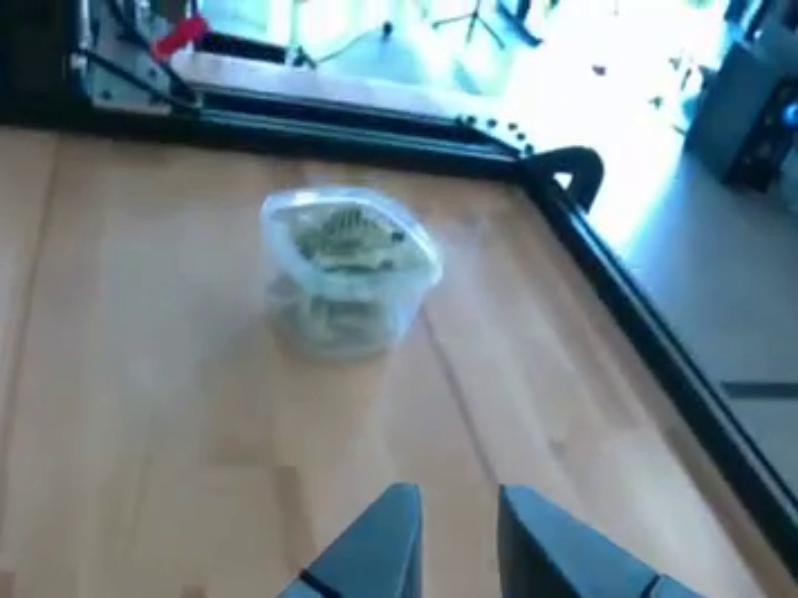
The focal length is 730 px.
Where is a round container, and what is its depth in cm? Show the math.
Position in the image: (348, 243)
Opposite edges: (271, 279), (438, 261)
Size in pixels = sqrt((438 - 271)**2 + (279 - 261)**2) = 168 px
Physical size ~ 8.8 cm
Distance from the camera = focal length * physical size / size in pixels = 730 * 8.8 / 168 = 38.2 cm
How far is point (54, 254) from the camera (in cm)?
39.1
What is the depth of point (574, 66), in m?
3.804
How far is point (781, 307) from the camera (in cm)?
251.0
